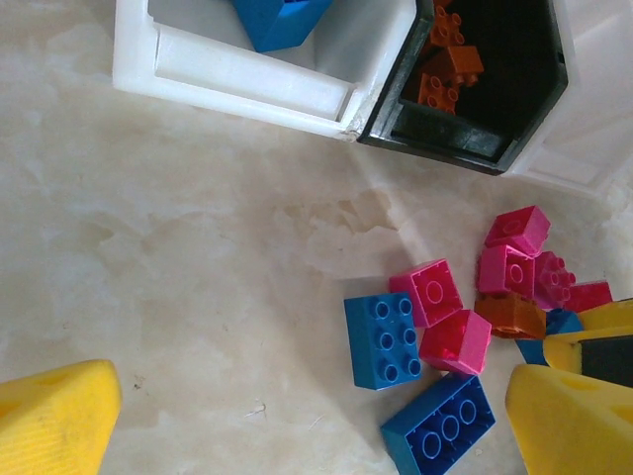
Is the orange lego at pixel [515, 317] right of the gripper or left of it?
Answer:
right
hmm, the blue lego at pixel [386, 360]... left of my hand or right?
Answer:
right
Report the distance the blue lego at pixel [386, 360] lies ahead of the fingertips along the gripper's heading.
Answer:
8.5 centimeters
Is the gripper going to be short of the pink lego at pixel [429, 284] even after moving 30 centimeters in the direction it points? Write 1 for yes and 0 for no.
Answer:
0
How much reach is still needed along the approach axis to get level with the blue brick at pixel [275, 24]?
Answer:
16.2 centimeters
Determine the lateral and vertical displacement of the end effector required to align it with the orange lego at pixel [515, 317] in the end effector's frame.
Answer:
right by 12.6 centimeters, down by 7.5 centimeters
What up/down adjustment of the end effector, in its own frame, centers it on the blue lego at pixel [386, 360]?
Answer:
down by 7.3 centimeters
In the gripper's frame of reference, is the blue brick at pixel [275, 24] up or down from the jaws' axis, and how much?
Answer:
up by 8.5 centimeters
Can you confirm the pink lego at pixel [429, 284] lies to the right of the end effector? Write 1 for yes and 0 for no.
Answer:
1
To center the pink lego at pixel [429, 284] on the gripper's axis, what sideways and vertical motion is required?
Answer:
right by 6.7 centimeters, down by 4.9 centimeters
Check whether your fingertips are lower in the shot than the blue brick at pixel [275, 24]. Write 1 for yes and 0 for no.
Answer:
1
